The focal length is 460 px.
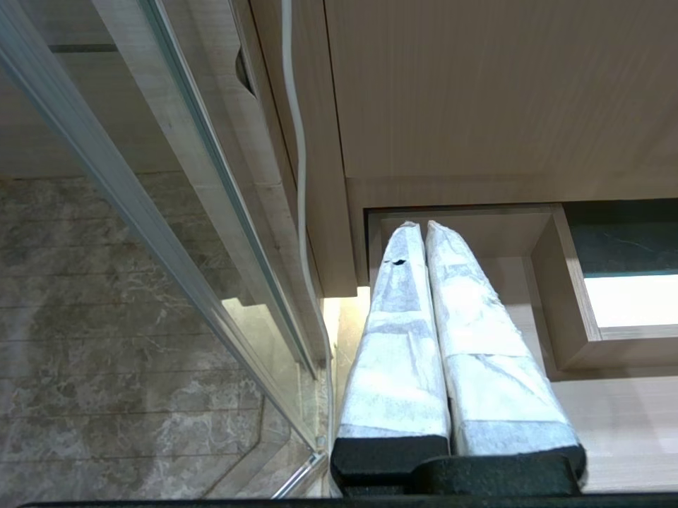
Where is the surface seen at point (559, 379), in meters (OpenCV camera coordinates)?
(0.281, 0.160, 0.549)

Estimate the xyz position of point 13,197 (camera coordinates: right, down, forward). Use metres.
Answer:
(-0.744, -0.131, 1.128)

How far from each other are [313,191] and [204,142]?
0.175m

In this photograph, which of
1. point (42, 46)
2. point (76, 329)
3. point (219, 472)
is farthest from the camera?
point (76, 329)

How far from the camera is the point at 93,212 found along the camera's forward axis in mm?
1090

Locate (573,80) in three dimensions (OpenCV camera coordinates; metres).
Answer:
(0.192, -0.143, 0.356)

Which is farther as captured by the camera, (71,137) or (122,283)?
(122,283)

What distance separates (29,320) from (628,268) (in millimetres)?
1081

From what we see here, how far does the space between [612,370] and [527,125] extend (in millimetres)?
354

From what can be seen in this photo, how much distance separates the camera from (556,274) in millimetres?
547

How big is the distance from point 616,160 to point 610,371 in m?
0.277

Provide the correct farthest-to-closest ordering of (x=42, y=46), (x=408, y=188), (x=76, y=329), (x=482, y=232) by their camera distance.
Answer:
(x=76, y=329)
(x=482, y=232)
(x=408, y=188)
(x=42, y=46)

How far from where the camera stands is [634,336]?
0.460m

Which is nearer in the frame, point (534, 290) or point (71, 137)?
point (71, 137)

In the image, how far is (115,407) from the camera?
83.0cm

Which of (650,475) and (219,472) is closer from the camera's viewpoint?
(650,475)

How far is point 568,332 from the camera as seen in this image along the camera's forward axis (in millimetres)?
516

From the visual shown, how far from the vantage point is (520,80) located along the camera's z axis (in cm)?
35.8

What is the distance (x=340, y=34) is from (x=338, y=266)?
340mm

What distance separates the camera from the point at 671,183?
467 mm

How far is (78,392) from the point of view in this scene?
0.850 meters

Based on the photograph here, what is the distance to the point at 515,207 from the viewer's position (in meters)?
0.540

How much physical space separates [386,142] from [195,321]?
0.636 m
